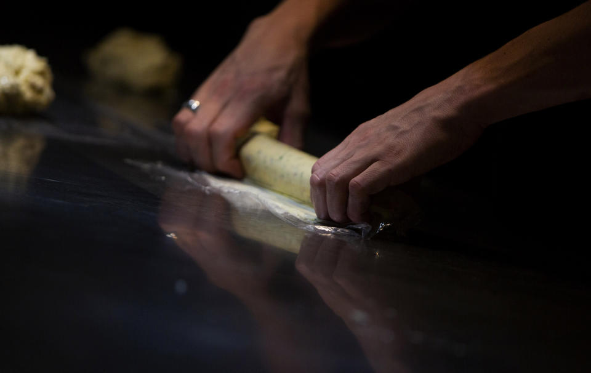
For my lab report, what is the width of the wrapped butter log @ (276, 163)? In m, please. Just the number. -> 0.036
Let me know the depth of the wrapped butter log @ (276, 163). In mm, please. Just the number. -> 646
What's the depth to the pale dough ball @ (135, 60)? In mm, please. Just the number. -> 1137
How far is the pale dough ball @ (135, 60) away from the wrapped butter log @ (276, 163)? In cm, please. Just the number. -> 54.2
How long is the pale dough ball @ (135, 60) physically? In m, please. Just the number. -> 0.116
